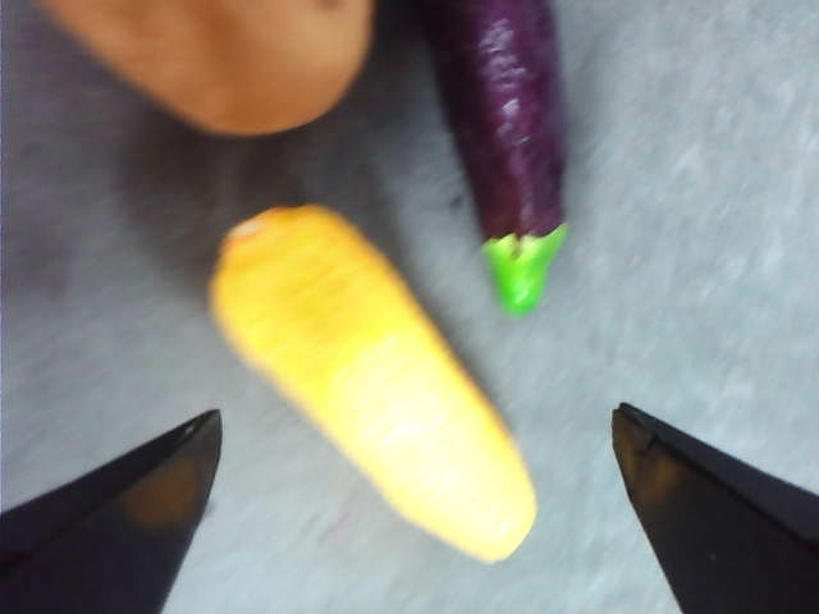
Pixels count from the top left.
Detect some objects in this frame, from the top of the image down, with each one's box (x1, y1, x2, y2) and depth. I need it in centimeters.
orange-brown toy vegetable: [41, 0, 374, 136]; 12.2 cm
purple toy eggplant: [420, 0, 566, 315]; 15.9 cm
yellow toy vegetable: [211, 205, 536, 562]; 14.4 cm

